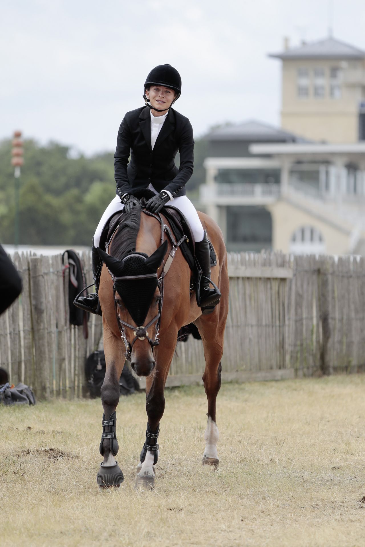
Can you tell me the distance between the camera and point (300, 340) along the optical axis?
23.0 m

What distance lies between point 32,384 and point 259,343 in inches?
213

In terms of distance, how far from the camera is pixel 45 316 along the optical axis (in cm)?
1775

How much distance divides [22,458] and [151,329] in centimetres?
273

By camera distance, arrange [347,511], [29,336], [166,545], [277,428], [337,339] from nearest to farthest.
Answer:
[166,545] → [347,511] → [277,428] → [29,336] → [337,339]

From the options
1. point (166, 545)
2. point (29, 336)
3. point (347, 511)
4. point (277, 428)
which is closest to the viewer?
point (166, 545)

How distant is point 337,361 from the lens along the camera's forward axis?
23797mm

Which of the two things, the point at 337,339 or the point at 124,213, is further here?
the point at 337,339

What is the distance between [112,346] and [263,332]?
12111 millimetres

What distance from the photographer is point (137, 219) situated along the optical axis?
10148 mm

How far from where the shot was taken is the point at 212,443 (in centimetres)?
1195

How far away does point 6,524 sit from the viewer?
8398 millimetres

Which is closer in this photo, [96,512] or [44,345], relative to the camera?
[96,512]

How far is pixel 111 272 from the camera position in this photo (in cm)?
928

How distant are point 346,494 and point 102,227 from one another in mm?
2813

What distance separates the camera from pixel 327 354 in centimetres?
2355

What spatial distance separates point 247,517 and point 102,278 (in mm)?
2334

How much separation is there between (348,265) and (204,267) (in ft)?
40.9

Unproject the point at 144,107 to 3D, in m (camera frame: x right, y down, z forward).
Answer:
(-0.30, -1.31, 11.41)

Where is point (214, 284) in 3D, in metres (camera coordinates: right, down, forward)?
(0.26, 0.09, 11.75)

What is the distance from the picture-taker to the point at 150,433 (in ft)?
34.5

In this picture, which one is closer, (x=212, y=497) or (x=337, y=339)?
(x=212, y=497)

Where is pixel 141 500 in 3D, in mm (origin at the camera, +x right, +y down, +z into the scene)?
(-263, 1473, 9312)
